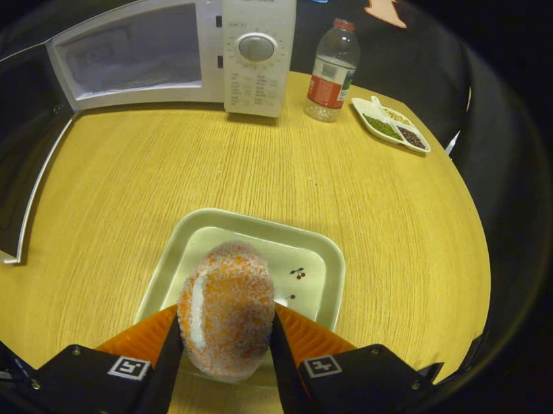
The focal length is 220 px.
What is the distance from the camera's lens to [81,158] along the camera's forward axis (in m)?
0.202

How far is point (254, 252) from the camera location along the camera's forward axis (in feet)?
0.426

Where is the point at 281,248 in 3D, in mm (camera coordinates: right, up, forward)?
(5, -41, 189)

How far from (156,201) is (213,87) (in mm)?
204

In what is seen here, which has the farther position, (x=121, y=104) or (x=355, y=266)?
(x=121, y=104)

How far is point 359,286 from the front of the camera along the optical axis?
0.605 feet

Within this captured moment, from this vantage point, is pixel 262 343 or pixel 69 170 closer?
pixel 262 343

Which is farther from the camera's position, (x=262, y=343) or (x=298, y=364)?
(x=262, y=343)

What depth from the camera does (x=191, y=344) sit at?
8.6 centimetres

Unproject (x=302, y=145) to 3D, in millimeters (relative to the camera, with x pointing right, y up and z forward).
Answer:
(37, 91, 278)

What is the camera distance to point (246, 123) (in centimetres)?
28.6

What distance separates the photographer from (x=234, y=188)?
0.218 meters

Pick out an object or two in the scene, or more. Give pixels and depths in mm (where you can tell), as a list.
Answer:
- microwave oven (196, 53)
- small divided dish (392, 123): 356 mm
- worktop (169, 174): 214 mm
- bottle (329, 72): 246 mm
- food (227, 309): 97 mm
- square pale plate (311, 258): 188 mm

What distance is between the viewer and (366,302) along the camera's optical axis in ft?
0.579

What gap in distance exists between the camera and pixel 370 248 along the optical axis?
209 mm

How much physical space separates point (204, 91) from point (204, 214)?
0.730 feet

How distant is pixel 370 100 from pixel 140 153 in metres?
0.517

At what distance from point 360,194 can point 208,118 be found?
0.238m
